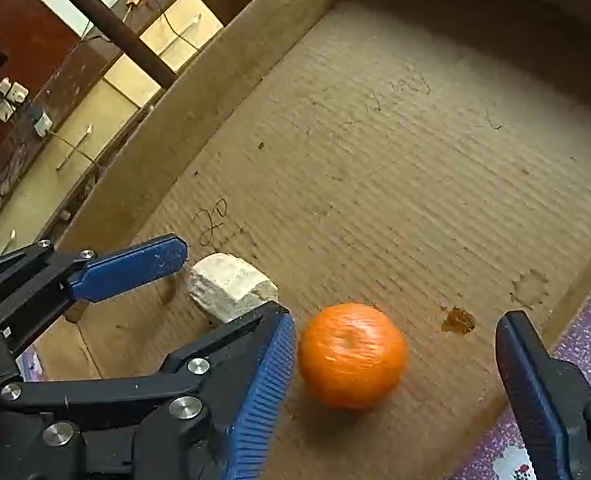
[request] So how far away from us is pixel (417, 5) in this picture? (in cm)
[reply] 21.4 centimetres.
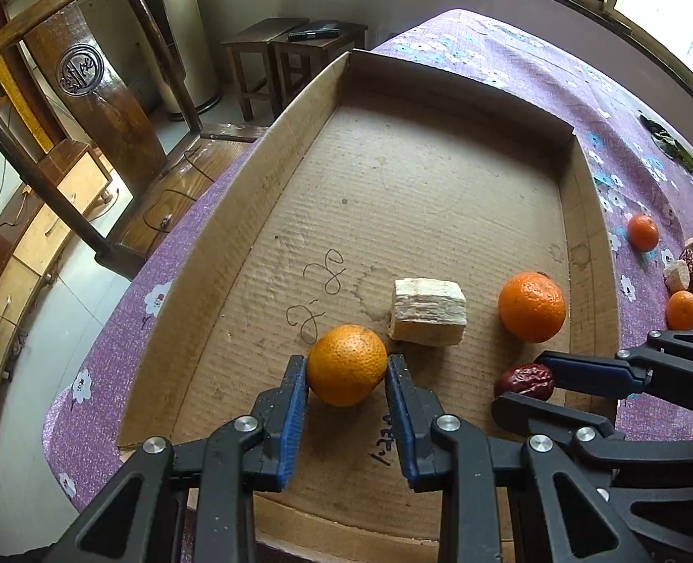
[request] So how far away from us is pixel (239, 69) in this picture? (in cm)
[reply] 113.8 centimetres.
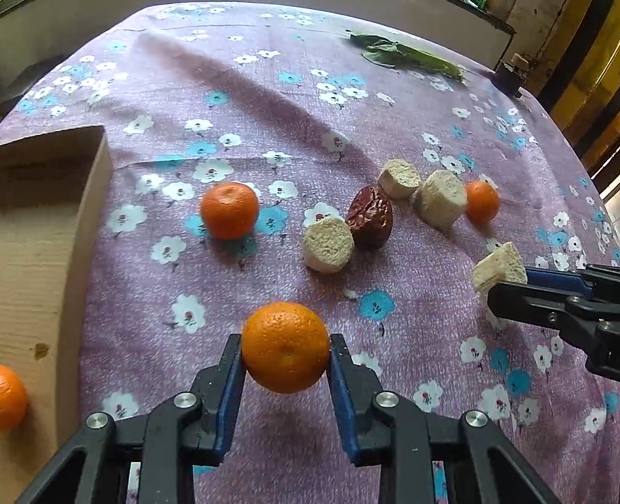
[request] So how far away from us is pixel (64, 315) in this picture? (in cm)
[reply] 10.0 centimetres.
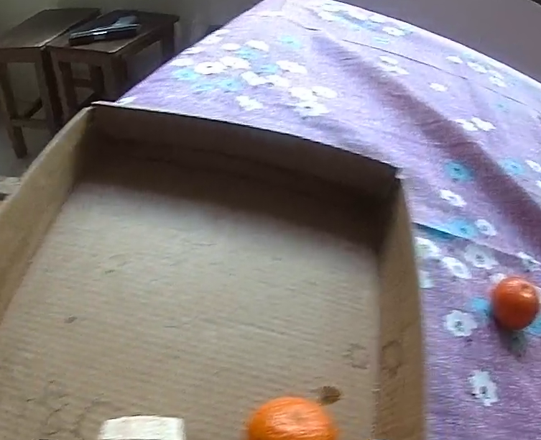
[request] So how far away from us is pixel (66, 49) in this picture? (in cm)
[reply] 111.6 centimetres.
